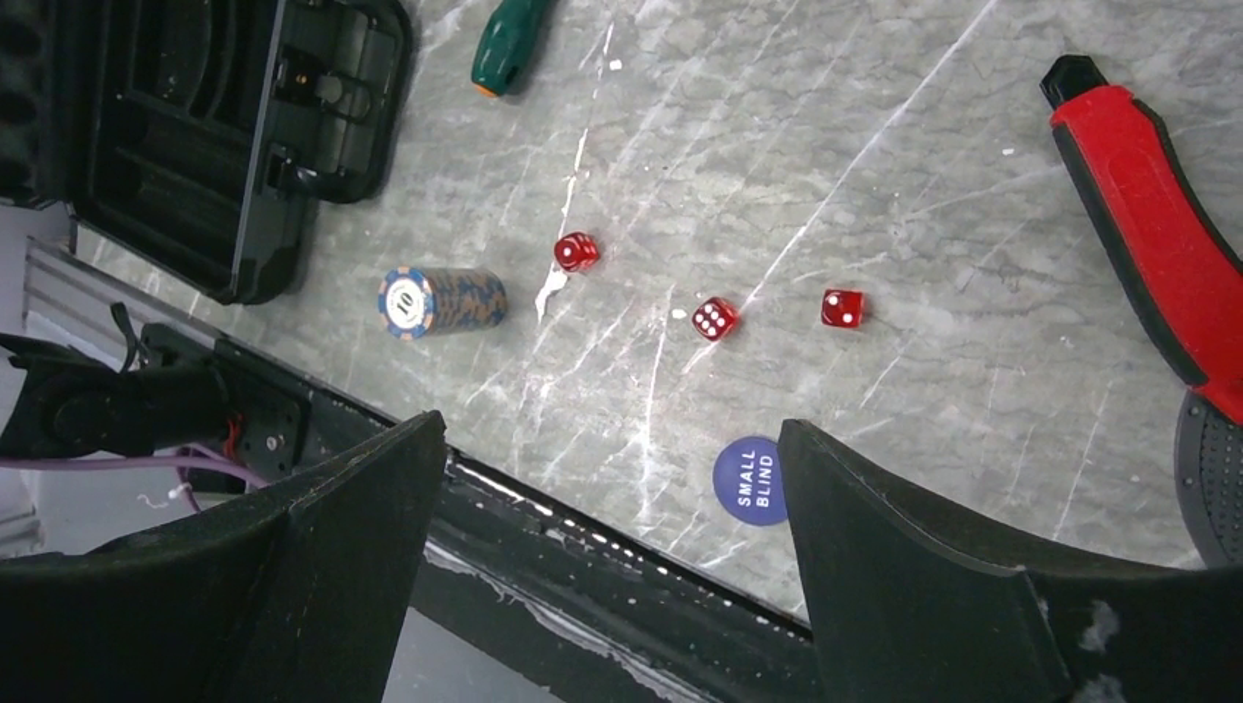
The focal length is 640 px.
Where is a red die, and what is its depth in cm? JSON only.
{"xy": [714, 318], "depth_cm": 32.6}
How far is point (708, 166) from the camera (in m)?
0.337
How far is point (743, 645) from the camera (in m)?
0.354
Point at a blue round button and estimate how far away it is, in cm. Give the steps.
Location: (748, 491)
Opposite edges: (741, 437), (754, 523)
Size in pixels = √((754 - 741)² + (523 - 437)²) = 87 px
Real size ≈ 4.7 cm
Distance from the camera = focal length · real size / size in pixels = 640 · 4.7 / 87 = 34.6 cm
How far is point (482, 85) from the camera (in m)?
0.361
